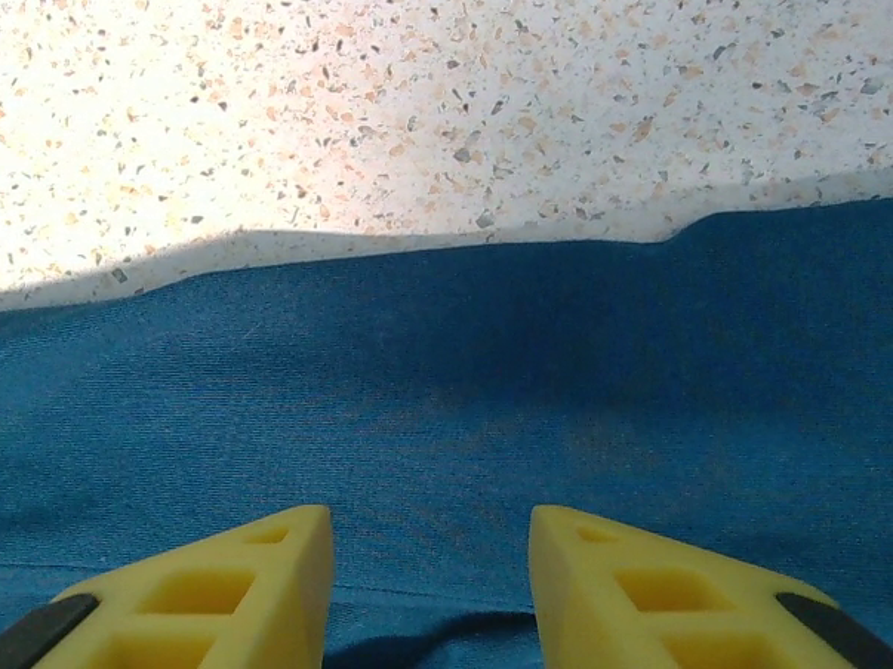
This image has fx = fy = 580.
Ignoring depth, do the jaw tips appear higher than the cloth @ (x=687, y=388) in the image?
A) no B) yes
A)
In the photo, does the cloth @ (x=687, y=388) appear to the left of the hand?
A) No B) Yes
A)
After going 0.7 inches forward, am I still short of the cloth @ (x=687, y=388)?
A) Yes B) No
A)
